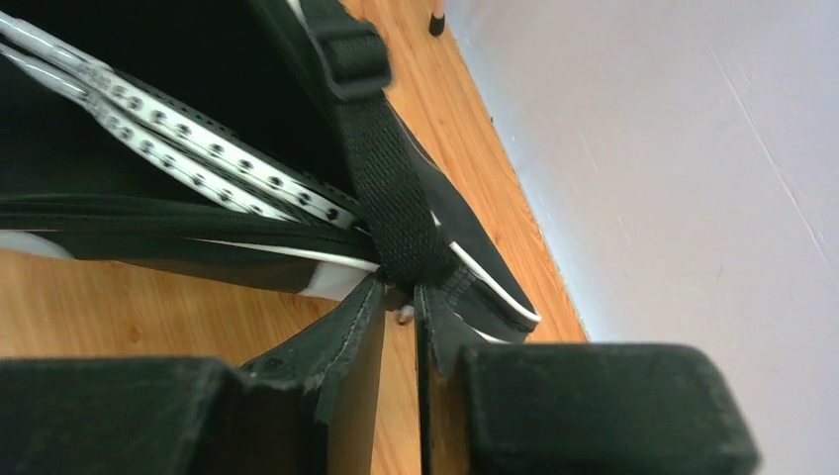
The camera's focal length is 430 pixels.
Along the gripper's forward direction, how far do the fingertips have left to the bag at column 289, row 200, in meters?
0.019 m
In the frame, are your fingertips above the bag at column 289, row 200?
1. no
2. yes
1.
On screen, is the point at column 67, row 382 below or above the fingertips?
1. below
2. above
1.
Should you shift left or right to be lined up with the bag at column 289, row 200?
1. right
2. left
2.
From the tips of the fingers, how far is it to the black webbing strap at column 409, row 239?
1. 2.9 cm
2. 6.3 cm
1.
